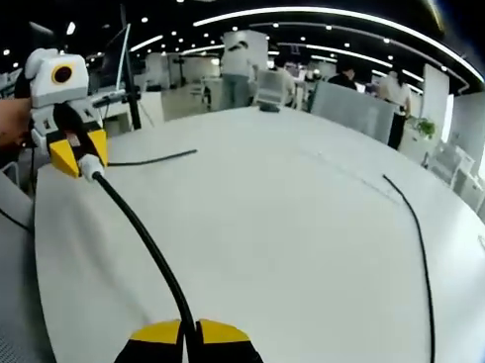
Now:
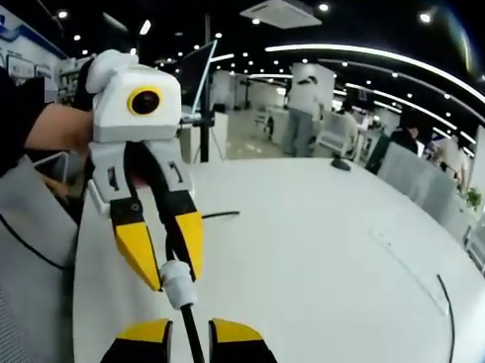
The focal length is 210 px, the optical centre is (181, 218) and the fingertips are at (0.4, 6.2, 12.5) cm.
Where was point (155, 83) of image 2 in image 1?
[67, 62]
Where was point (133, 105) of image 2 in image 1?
[55, 77]
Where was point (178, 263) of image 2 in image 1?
[89, 155]
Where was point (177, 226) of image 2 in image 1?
[89, 138]
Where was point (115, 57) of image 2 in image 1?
[42, 52]
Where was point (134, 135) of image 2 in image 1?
[58, 97]
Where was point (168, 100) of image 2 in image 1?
[78, 69]
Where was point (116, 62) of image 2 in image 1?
[43, 55]
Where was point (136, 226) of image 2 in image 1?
[62, 142]
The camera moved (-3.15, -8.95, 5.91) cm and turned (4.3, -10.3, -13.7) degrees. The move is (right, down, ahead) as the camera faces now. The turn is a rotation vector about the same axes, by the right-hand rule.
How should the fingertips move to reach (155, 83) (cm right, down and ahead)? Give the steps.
In image 1: (67, 62)
Lens distortion: too large to triangulate
Depth ≈ 13.4 cm
Right of the camera ≈ -1.9 cm
Down from the camera ≈ -10.2 cm
Offset = (right, down, depth) − fingertips = (-1.9, -10.2, 13.4) − (0.4, 6.2, 12.5) = (-2.3, -16.4, 0.9) cm
Would the fingertips close on that exact spot? no
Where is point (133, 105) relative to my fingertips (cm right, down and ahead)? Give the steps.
In image 1: (55, 77)
Lens distortion: too large to triangulate
Depth ≈ 14.0 cm
Right of the camera ≈ -3.7 cm
Down from the camera ≈ -8.6 cm
Offset = (right, down, depth) − fingertips = (-3.7, -8.6, 14.0) − (0.4, 6.2, 12.5) = (-4.1, -14.8, 1.5) cm
Would the fingertips close on that exact spot? no
